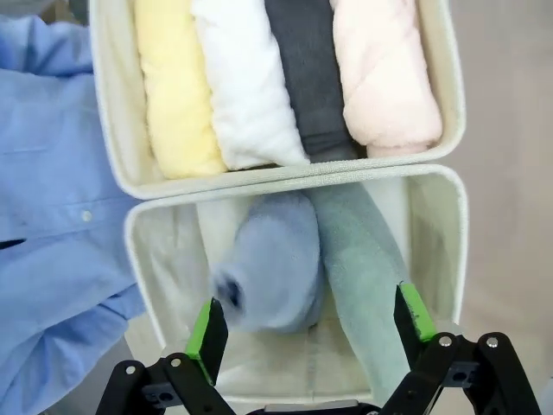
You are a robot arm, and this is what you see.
- dist the spot at pixel [325, 87] to the spot at pixel [101, 265]?
(A) 62 cm
(B) 120 cm
(C) 32 cm
(D) 17 cm
- (C)
- Estimate the camera's range to the spot at pixel [200, 90].
(A) 27 cm
(B) 16 cm
- (A)
- How much distance separates the camera from the spot at pixel [417, 186]?
(A) 20 cm
(B) 30 cm
- (B)
- Of the two, the spot at pixel [467, 182] and the spot at pixel [325, 87], which one is farther back?
(A) the spot at pixel [467, 182]
(B) the spot at pixel [325, 87]
- (A)
- distance from camera to the spot at pixel [507, 46]?
(A) 16 cm
(B) 28 cm
- (B)
- Say whether the spot at pixel [416, 382] sits closer to the lens than the spot at pixel [101, 265] does.
(A) No
(B) Yes
- (B)
